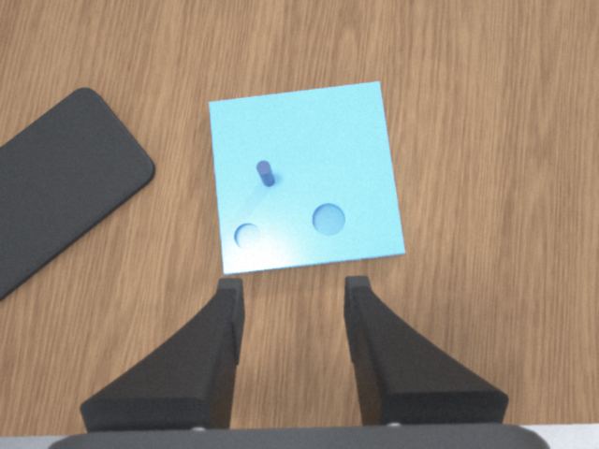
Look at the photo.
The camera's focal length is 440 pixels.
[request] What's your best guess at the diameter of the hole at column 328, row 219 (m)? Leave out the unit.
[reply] 0.018
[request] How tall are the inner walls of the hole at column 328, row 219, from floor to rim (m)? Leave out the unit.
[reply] 0.009
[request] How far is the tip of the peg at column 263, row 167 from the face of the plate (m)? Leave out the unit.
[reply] 0.026
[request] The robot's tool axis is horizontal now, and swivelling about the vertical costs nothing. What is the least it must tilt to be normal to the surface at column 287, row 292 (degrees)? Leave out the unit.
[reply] 90
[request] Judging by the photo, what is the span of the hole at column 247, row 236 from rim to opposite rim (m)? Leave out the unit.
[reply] 0.015
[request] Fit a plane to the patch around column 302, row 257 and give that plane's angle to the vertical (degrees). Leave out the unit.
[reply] 90
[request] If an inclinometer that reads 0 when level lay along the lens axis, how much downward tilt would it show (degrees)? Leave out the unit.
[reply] 81
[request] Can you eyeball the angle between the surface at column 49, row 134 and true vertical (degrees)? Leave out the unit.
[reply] 90
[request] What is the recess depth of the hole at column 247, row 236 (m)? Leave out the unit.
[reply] 0.007
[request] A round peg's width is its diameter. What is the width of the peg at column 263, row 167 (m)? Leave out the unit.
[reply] 0.007
